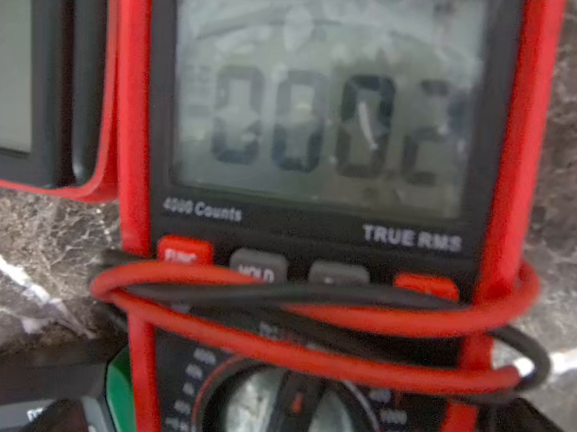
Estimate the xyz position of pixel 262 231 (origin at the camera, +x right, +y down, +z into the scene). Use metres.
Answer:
(-0.005, 0.003, 0.082)

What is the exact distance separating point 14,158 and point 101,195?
22 mm

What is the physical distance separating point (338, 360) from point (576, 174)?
8.8cm

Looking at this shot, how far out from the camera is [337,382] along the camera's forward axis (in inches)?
3.33

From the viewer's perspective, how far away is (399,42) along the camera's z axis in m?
0.070

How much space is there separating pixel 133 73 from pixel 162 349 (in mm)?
53

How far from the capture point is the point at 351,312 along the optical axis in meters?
0.075

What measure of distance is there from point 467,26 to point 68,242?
14.4 centimetres

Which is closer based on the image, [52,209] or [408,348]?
[408,348]

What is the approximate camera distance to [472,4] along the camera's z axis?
0.066 metres

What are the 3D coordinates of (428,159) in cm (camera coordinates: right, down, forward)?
(2.4, -0.9, 7.3)

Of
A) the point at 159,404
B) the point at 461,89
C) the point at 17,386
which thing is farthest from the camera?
the point at 17,386

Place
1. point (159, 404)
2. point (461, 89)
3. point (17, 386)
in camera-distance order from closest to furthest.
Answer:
1. point (461, 89)
2. point (159, 404)
3. point (17, 386)

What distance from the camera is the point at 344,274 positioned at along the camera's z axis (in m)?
0.078

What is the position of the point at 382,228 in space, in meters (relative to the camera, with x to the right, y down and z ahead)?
(0.017, 0.002, 0.077)

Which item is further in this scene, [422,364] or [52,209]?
[52,209]

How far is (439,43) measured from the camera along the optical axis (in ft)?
0.225

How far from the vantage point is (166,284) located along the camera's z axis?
0.080 meters

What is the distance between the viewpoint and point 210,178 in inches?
3.22

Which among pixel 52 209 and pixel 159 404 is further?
pixel 52 209

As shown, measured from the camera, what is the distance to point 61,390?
0.136 metres

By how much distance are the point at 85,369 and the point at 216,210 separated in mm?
87

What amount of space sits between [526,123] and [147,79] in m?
0.068
